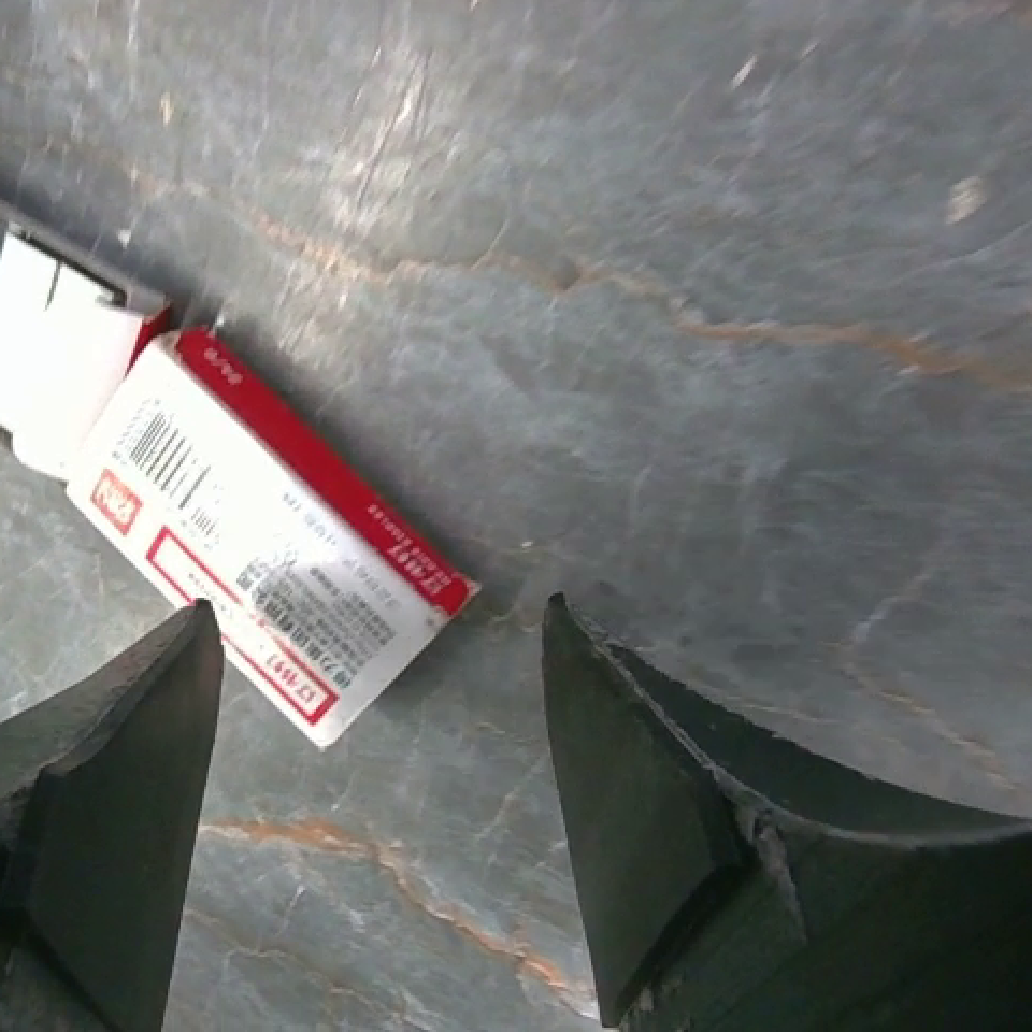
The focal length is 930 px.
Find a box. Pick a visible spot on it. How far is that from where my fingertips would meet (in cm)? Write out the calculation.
Where the fingertips would meet: pixel (378, 624), depth ≈ 15.0 cm
Box: pixel (224, 499), depth ≈ 15.5 cm
Forward = object depth − fingertip depth = 15.5 − 15.0 = 0.5 cm
Right of the fingertips ≈ -2.6 cm
Down from the fingertips ≈ -2.0 cm
Total distance = √(forward² + right² + down²) = √(0.5² + (-2.6)² + (-2.0)²) = 3.3 cm
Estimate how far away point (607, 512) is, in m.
0.149
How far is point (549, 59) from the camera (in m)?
0.134
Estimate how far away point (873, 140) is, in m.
0.121
